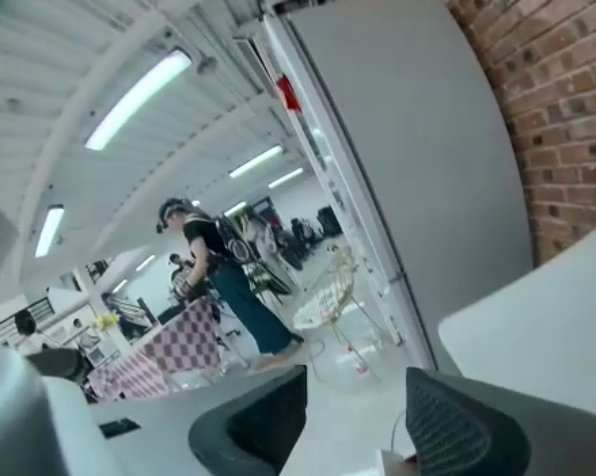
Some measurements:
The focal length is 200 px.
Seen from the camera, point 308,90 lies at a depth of 18.4 in.
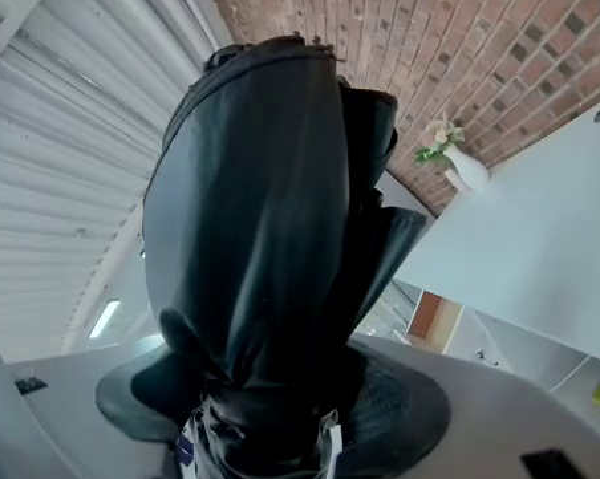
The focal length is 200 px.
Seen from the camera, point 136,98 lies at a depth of 44.2 in.
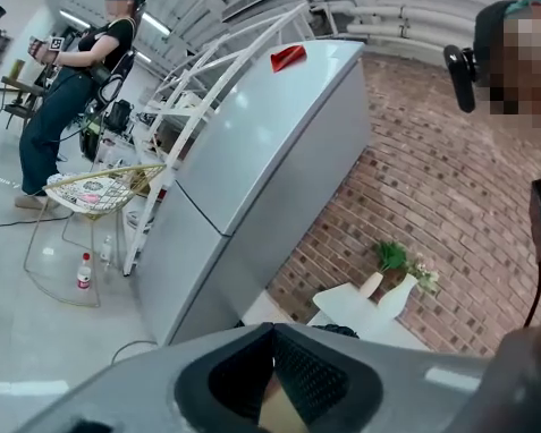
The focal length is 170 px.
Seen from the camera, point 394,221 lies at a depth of 30.0 in.
